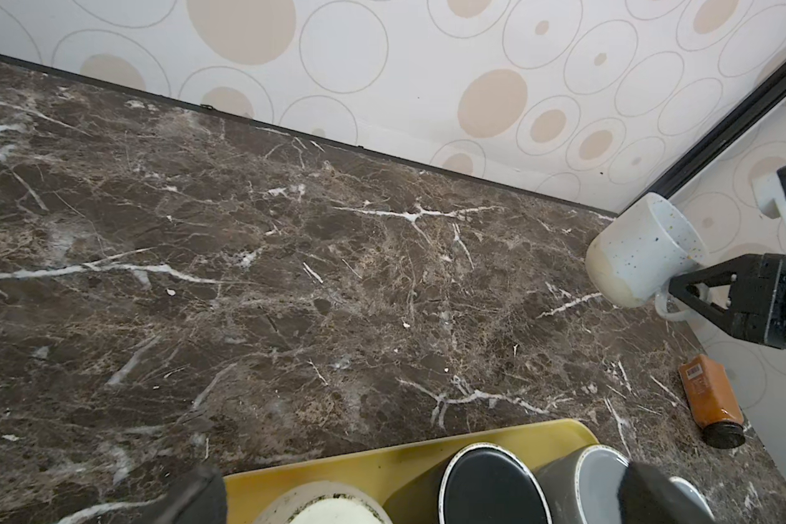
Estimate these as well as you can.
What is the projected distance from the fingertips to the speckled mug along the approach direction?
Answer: 0.316 metres
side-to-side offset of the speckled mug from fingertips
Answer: 0.223 metres to the right
